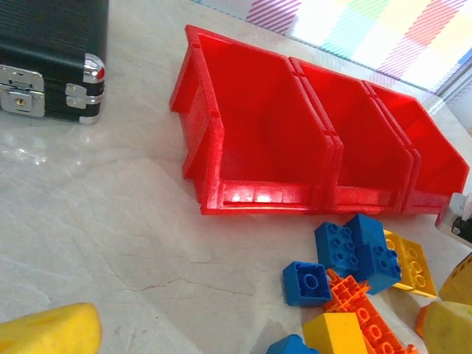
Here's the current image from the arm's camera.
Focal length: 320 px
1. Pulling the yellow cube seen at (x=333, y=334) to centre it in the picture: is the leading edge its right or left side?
Left.
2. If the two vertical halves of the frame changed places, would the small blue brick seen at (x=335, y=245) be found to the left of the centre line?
Yes.
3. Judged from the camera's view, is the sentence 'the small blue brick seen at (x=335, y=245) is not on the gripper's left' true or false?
True.
